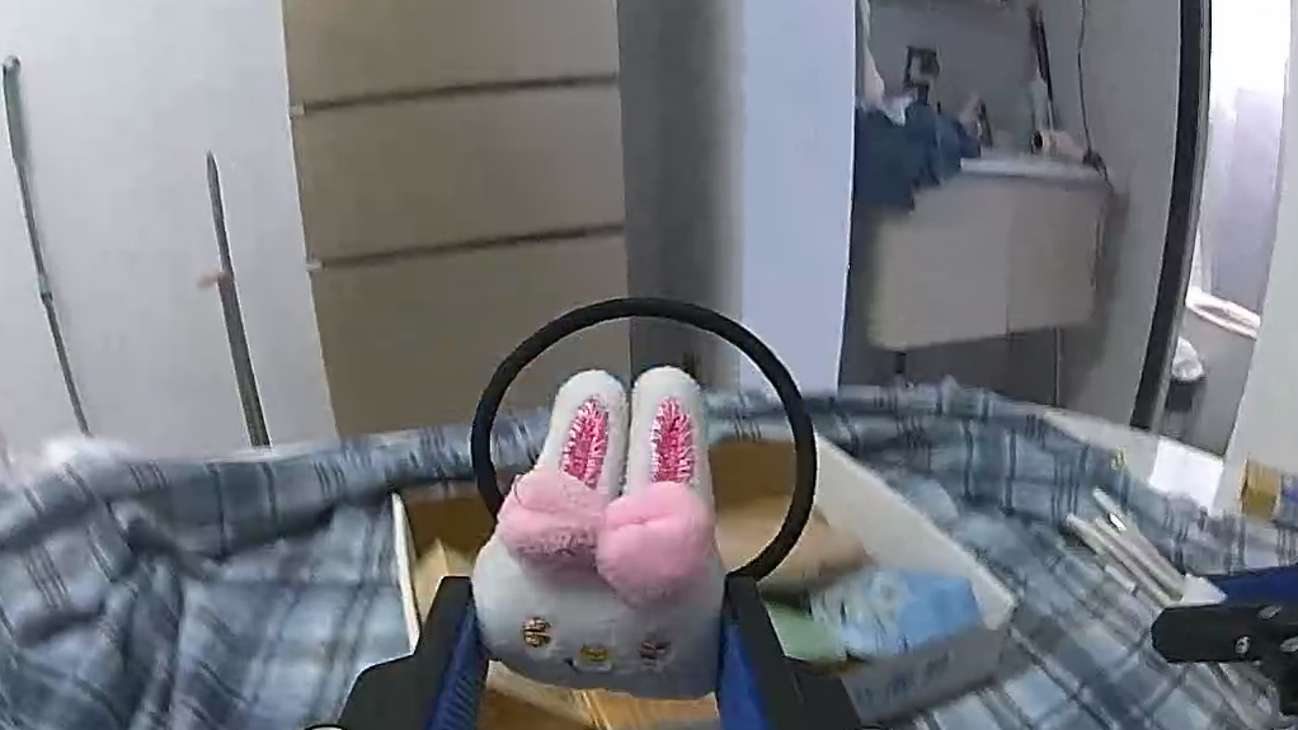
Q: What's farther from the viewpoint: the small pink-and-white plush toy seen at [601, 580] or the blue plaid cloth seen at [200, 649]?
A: blue plaid cloth
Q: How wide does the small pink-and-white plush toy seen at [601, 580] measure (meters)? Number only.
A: 0.031
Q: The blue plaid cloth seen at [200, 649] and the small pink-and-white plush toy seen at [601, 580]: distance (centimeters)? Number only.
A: 29.0
